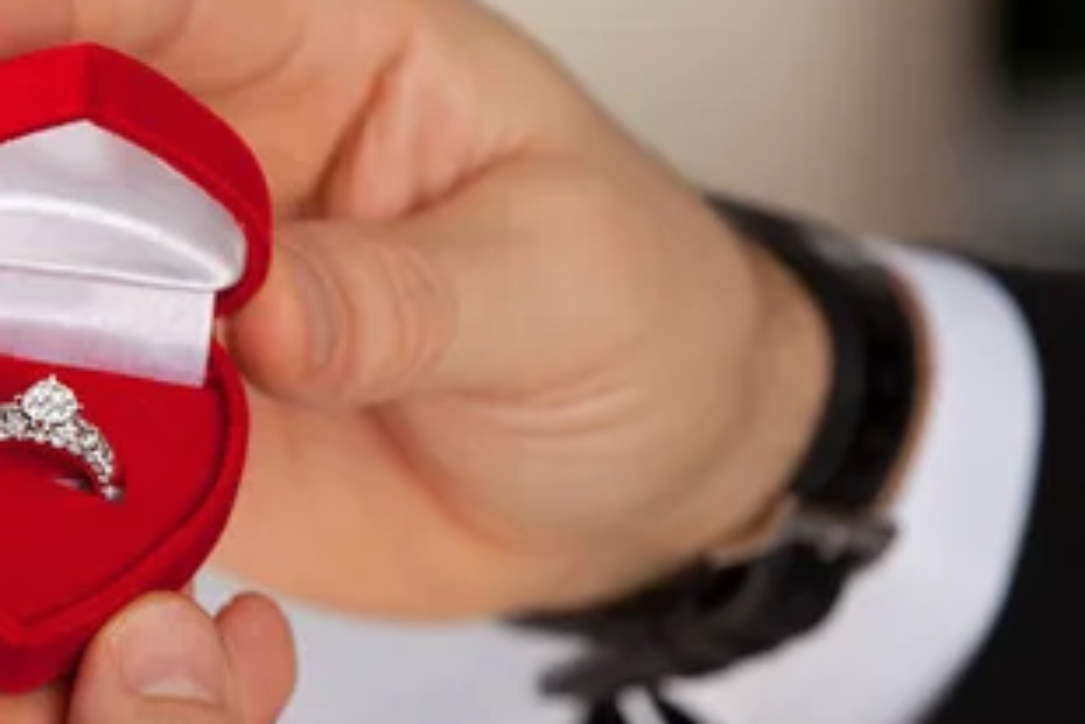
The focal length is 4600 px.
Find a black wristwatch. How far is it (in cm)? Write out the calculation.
Pixel: (806, 512)
Endpoints: (607, 697), (897, 288)
Span in the image = sqrt((897 - 607)**2 + (697 - 288)**2) = 501 px
Physical span ~ 8.0 cm
Depth = focal length * physical span / span in the image = 4600 * 8.0 / 501 = 73.5 cm
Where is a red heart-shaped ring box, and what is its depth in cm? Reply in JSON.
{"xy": [26, 299], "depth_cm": 51.1}
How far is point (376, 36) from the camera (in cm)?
65.5
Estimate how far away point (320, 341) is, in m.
0.56
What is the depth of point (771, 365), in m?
0.73
